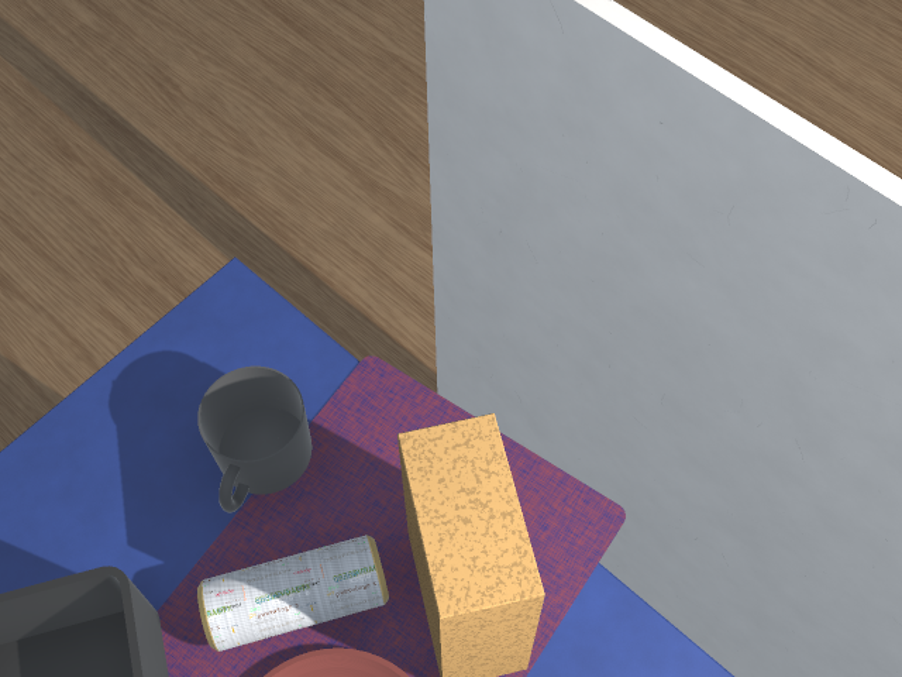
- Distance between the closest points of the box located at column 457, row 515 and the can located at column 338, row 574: 2.5 centimetres
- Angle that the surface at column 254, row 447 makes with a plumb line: 90°
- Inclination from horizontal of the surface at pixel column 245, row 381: 88°
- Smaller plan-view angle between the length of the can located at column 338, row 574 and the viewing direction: 74°
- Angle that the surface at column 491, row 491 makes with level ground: 0°
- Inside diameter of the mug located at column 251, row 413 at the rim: 7.8 centimetres
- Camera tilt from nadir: 29°
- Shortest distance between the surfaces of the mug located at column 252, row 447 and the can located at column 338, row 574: 4.7 centimetres
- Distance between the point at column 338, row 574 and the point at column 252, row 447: 15.4 centimetres
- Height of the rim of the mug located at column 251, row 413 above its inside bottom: 6.8 centimetres
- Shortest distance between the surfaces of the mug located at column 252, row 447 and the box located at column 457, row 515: 9.9 centimetres
